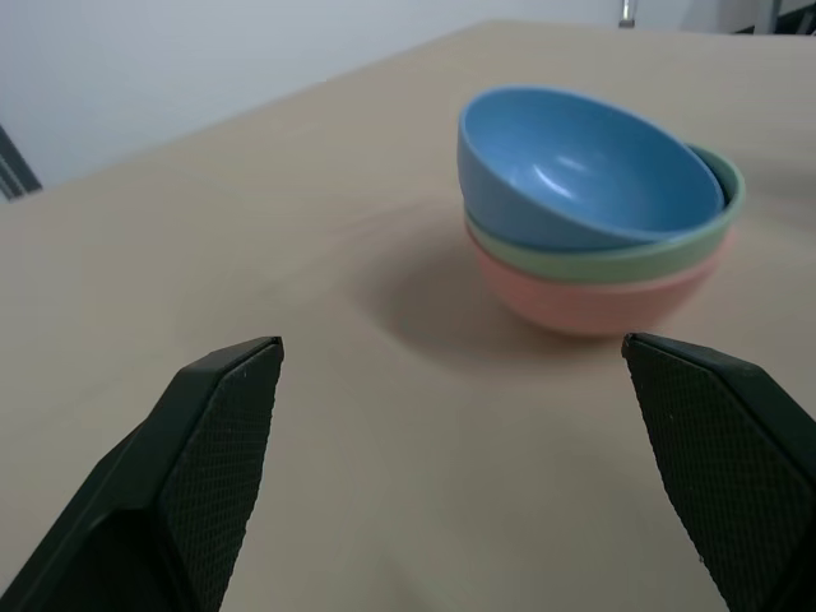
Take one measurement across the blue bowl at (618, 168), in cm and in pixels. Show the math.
Actual size ≈ 12.6 cm
Opposite edges: (459, 168), (708, 168)
Size in the image = 708 - 459 = 249 px
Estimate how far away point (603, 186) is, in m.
0.283
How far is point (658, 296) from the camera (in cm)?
22.0
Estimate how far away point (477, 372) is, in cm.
26.3
